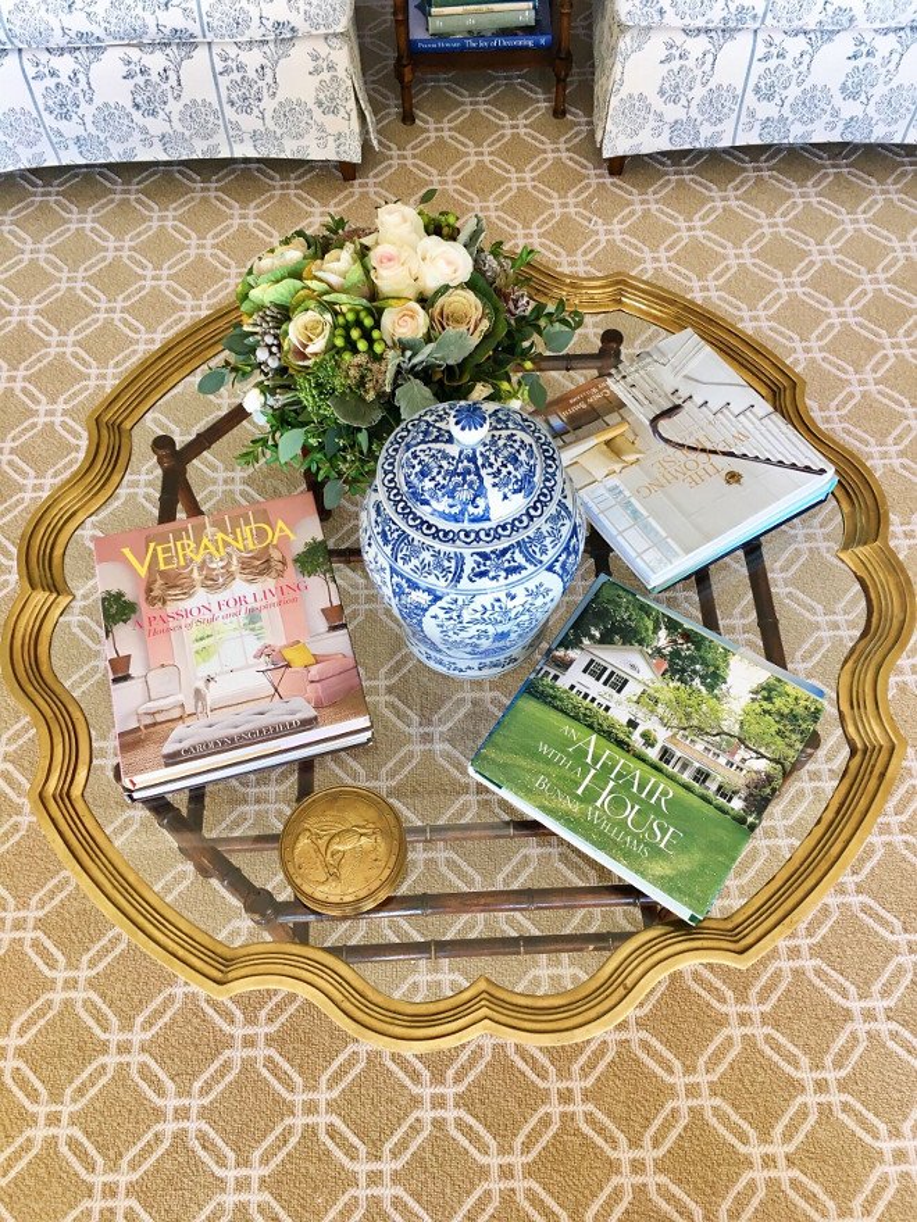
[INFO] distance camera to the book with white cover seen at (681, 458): 1.57 meters
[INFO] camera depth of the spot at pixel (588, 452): 1.57 meters
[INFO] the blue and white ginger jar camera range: 1.28 meters
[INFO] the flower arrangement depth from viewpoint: 1.38 meters
